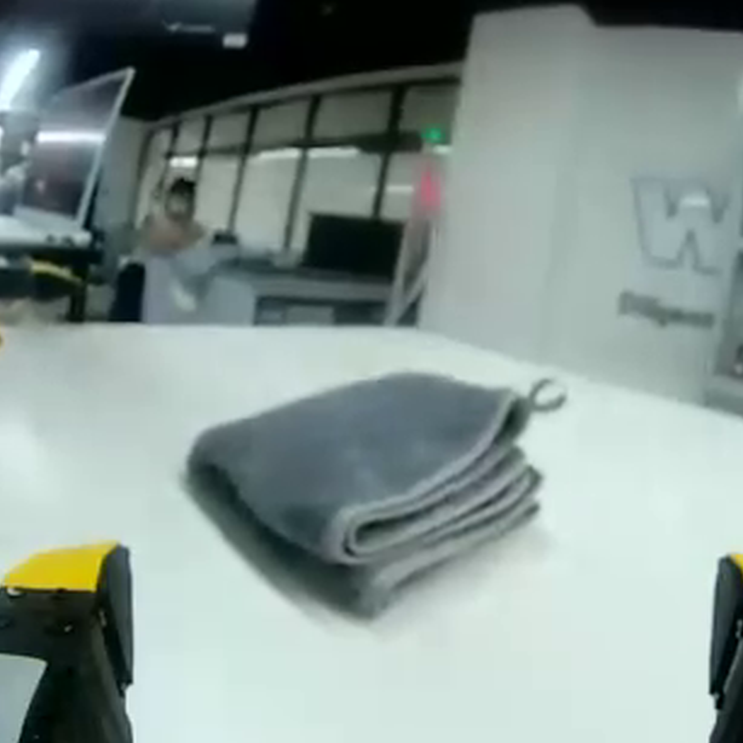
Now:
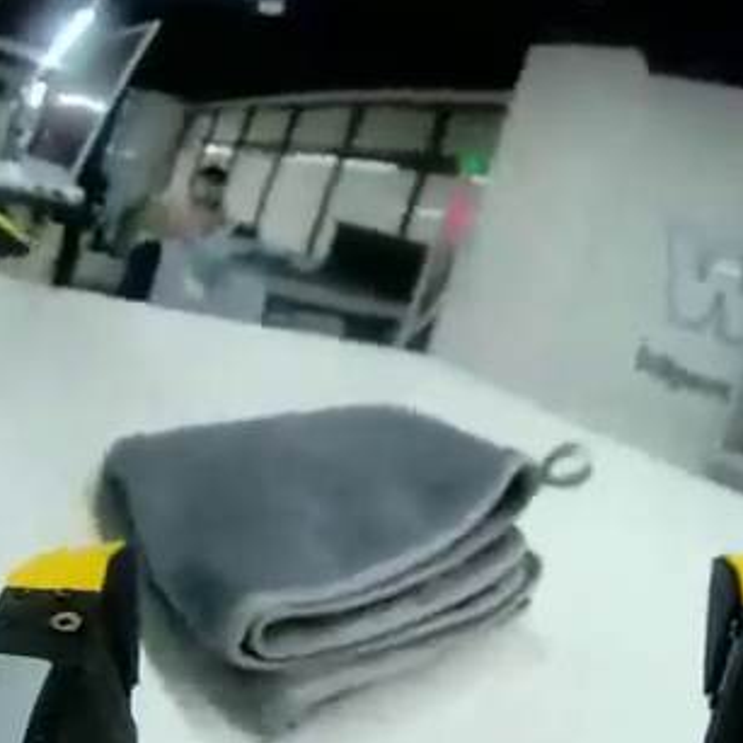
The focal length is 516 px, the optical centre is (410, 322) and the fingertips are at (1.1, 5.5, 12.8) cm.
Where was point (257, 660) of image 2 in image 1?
[352, 556]
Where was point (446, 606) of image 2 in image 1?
[475, 506]
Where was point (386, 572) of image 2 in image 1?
[427, 486]
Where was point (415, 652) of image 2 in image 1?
[460, 540]
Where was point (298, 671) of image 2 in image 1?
[383, 559]
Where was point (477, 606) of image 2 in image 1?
[497, 505]
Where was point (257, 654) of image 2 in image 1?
[352, 552]
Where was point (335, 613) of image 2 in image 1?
[399, 517]
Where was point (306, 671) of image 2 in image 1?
[388, 558]
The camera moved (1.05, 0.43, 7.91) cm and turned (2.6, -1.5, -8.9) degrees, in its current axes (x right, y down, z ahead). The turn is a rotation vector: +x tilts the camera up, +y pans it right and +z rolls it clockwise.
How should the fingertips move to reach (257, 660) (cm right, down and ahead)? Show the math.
In image 1: (352, 556)
Lens distortion: too large to triangulate
Estimated depth ≈ 13.2 cm
Right of the camera ≈ -4.9 cm
Down from the camera ≈ 10.7 cm
Offset = (right, down, depth) - fingertips = (-4.9, 10.7, 13.2) - (1.1, 5.5, 12.8) = (-6.0, 5.2, 0.4) cm
If I closed now, would that point be between the fingertips? no
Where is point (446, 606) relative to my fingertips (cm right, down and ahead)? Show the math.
In image 1: (475, 506)
Lens distortion: too large to triangulate
Estimated depth ≈ 18.5 cm
Right of the camera ≈ 1.5 cm
Down from the camera ≈ 11.5 cm
Offset = (right, down, depth) - fingertips = (1.5, 11.5, 18.5) - (1.1, 5.5, 12.8) = (0.4, 6.0, 5.7) cm
If I closed now, would that point be between the fingertips? no
